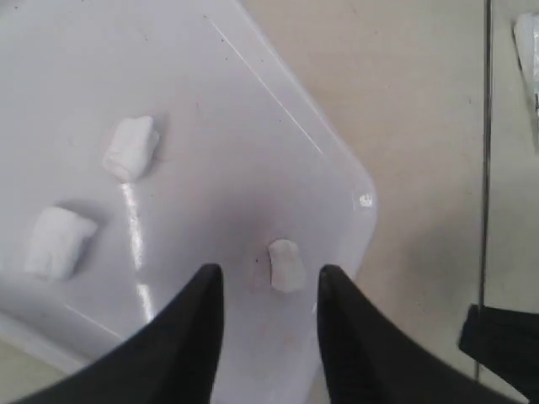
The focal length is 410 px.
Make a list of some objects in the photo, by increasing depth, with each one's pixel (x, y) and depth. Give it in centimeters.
- small white chunk: [59, 236], 16.8 cm
- small white chunk: [129, 155], 18.9 cm
- white plastic tray: [248, 176], 23.8 cm
- small white chunk: [288, 272], 25.2 cm

